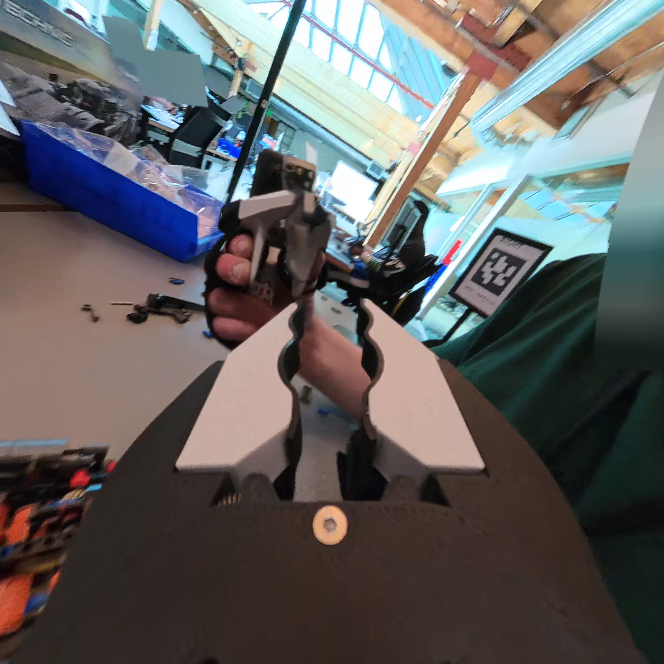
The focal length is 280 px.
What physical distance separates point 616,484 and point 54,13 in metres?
0.854

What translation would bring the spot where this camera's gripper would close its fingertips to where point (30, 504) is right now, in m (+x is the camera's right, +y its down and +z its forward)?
(-0.178, 0.118, 0.013)

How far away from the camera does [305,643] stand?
0.123 feet

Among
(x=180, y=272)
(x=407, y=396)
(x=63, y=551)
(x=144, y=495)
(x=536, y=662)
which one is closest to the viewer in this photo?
(x=536, y=662)

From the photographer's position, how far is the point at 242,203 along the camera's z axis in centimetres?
19.2

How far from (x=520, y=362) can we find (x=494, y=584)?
285 mm

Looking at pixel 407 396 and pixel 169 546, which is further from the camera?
pixel 407 396

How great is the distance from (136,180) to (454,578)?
63.6cm

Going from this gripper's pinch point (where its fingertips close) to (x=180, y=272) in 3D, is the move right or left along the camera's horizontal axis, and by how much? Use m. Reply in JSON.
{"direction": "left", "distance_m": 0.280}

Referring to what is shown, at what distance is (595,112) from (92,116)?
14.540ft

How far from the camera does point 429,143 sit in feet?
11.765

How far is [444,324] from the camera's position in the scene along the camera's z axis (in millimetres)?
4634

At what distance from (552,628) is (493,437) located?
0.035 meters

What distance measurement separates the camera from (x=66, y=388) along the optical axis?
25.0cm

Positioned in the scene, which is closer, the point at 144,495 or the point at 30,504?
the point at 144,495

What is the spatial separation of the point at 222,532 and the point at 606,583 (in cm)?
25.0

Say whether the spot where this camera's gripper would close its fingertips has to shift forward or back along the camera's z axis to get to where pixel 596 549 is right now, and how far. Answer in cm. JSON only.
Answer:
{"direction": "forward", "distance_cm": 2.8}

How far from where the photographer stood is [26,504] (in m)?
0.164

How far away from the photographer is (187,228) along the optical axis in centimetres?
50.5

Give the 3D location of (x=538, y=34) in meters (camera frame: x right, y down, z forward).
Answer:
(2.242, -3.229, 3.023)

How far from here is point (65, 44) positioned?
1.445 feet

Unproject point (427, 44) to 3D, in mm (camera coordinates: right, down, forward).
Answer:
(1134, -3422, 3315)

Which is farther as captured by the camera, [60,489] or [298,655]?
[60,489]

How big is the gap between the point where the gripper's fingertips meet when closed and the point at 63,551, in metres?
0.201

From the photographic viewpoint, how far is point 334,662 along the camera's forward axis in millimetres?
36

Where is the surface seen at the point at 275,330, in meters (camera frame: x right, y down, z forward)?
(-0.022, 0.000, 0.108)

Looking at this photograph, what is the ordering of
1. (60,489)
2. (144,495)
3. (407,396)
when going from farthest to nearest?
(60,489)
(407,396)
(144,495)
